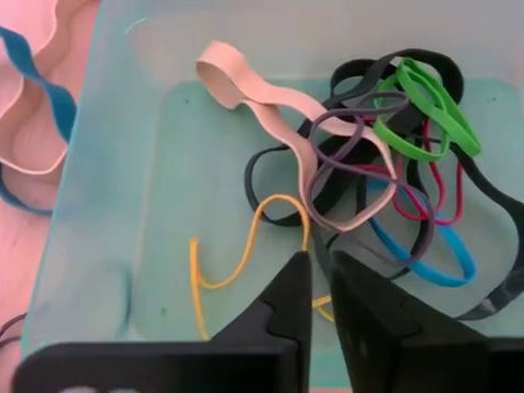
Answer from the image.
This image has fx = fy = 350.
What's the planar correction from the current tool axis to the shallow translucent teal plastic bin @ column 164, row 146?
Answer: 86 millimeters to the left, 11 millimeters up
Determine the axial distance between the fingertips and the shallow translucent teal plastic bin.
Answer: about 122 millimeters
